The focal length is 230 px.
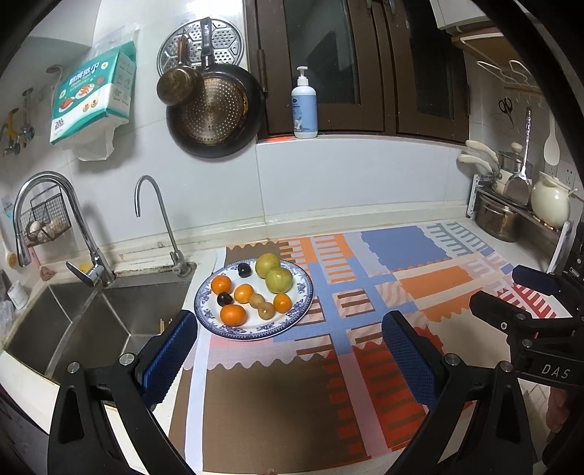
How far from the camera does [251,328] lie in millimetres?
329

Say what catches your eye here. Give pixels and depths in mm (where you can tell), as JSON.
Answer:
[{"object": "blue-rimmed white plate", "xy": [306, 292], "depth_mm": 386}, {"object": "pump bottle", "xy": [304, 106], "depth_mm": 446}, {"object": "steel sink", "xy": [84, 322]}, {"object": "cream kettle", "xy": [551, 199]}]

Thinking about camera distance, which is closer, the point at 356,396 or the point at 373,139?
the point at 356,396

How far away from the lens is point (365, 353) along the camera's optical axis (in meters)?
0.278

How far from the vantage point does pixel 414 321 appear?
0.311 m

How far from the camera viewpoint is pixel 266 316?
1.129ft

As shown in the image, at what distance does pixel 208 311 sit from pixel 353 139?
0.503 metres

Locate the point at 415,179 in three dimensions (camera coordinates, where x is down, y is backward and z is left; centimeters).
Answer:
(-20.4, -56.5, -37.3)

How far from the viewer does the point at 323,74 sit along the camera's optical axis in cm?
46.5

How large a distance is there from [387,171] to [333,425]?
0.582 m

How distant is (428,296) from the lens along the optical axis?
35.4 centimetres

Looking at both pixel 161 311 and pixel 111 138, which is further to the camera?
pixel 161 311

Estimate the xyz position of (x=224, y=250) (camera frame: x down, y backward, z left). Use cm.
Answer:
(0.6, -55.4, 16.4)

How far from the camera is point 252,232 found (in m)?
0.575

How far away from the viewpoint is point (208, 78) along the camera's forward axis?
0.346 metres

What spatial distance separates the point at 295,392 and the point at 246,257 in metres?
0.338

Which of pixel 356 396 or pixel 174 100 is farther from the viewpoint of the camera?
pixel 174 100

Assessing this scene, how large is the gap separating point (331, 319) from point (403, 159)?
1.563 ft
